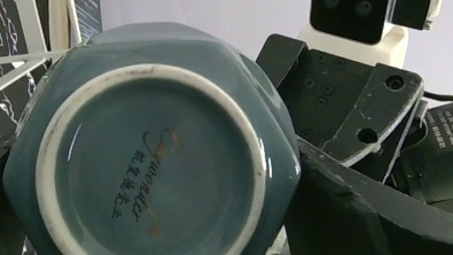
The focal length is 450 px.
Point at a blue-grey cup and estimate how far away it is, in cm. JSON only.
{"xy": [153, 174], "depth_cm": 9.2}
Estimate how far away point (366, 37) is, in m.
0.243
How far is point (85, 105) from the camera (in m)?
0.090
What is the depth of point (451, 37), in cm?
63.4
